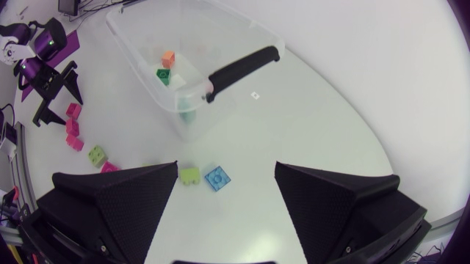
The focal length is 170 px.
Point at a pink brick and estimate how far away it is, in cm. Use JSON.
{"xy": [110, 166], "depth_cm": 23.3}
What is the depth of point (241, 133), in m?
0.332
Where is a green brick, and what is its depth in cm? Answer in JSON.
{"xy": [97, 155], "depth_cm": 23.5}
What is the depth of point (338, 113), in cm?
41.7
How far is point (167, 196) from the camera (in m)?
0.087
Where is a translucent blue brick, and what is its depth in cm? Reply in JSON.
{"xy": [217, 178], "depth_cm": 26.3}
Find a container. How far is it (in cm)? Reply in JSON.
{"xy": [222, 45], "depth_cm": 29.3}
